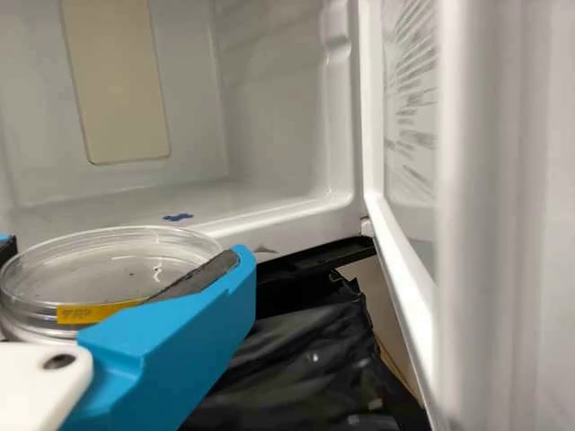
(1) camera to point (217, 102) distance pls
(Unit: inches)
Solution: 18.7 inches
(2) Point (214, 172) closer than 42 inches to the lens? (Y/N)
Solution: Y
(3) Measure point (132, 178) to point (214, 172), straight line. (Unit: inches)
Solution: 3.7 inches
(4) What depth does the camera see point (92, 144) at? (Unit: inches)
Solution: 16.9 inches
